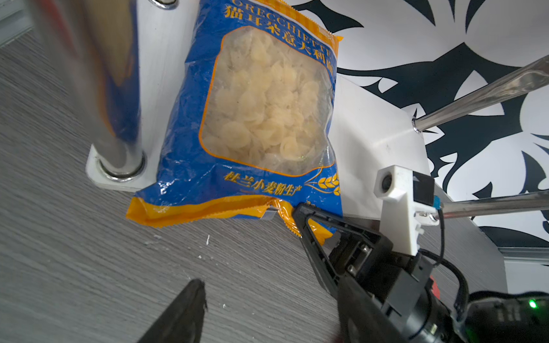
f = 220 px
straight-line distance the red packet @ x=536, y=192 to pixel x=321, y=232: Not in the image.
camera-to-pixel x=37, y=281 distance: 16 centimeters.
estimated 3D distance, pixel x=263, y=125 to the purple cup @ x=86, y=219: No purple cup visible.
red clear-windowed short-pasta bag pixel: No red clear-windowed short-pasta bag in this image.
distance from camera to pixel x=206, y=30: 18 centimeters.
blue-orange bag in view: Y.
